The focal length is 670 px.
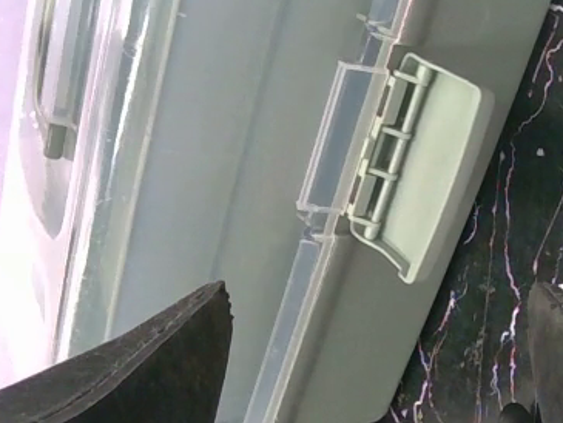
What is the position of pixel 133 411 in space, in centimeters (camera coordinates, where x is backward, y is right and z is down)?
(-9.6, -2.0, 2.7)

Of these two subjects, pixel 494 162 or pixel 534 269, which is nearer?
pixel 534 269

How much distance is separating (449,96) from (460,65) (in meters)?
0.045

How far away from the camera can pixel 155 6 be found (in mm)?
261

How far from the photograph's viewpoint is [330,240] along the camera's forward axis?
1.044 ft

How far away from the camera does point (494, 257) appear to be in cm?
36.9

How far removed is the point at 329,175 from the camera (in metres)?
0.305

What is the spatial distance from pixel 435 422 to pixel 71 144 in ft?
0.871

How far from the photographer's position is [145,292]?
0.997 ft

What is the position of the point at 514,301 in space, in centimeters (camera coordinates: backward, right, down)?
(-35.6, 12.9, 5.0)

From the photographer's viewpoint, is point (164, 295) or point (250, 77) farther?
point (164, 295)

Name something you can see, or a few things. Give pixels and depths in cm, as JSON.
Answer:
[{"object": "sage-green latch", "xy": [417, 164], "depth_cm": 29.0}, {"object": "translucent lid", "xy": [241, 96], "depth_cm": 28.5}]

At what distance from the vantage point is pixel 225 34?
10.60 inches

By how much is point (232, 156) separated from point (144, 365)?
0.666ft

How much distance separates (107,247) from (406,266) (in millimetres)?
128

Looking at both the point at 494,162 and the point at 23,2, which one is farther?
the point at 23,2

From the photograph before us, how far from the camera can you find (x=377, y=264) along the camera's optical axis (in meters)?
0.351

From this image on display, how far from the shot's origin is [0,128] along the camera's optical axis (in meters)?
0.752
